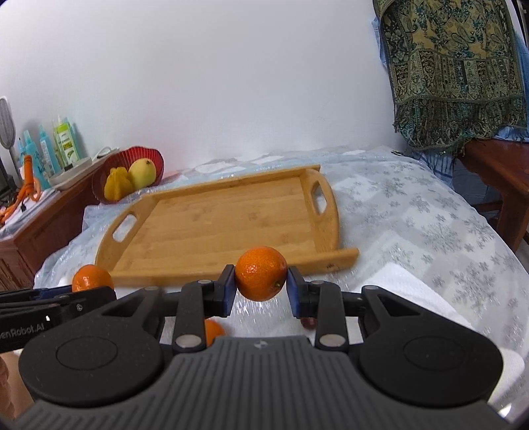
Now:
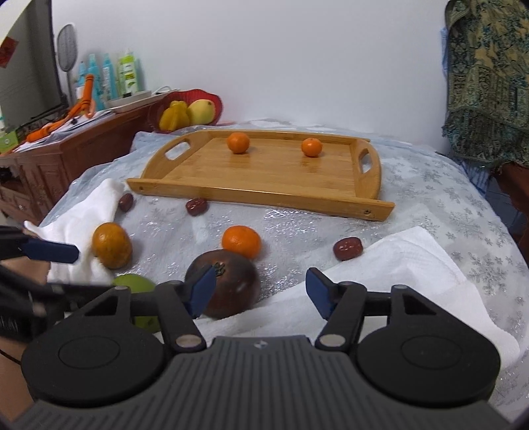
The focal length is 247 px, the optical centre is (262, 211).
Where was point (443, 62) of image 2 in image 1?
[380, 54]
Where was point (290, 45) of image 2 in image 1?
[218, 77]
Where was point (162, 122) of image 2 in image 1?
[106, 192]
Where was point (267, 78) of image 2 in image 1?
[203, 117]
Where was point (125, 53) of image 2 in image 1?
[58, 121]
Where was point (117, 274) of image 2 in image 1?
hidden
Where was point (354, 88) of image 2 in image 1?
[293, 106]
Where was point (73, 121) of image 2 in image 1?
[23, 207]
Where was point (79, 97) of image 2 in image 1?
[23, 178]
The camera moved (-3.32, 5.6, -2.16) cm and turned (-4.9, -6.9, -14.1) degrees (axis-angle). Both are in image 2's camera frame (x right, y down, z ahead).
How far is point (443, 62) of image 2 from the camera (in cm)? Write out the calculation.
Match in image 1: (380, 54)
Lens distortion: too large to triangulate
Estimated depth ≈ 49.2 cm
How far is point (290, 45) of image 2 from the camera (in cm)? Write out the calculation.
Match in image 1: (218, 77)
Lens distortion: too large to triangulate
Estimated depth ≈ 64.2 cm
